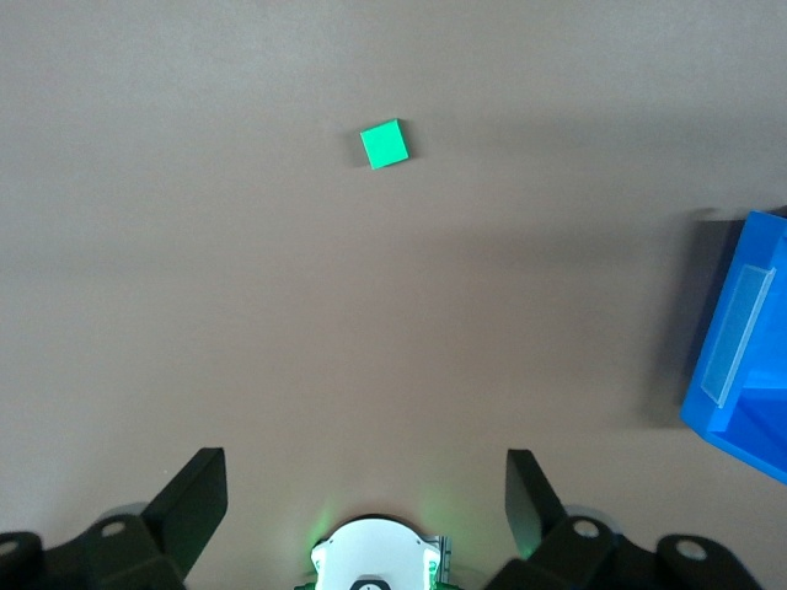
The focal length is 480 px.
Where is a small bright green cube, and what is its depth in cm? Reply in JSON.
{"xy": [384, 141], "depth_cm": 43.0}
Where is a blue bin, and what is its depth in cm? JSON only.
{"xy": [735, 398], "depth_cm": 49.1}
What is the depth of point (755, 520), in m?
0.652
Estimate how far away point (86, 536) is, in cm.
10.3
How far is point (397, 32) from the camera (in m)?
0.422
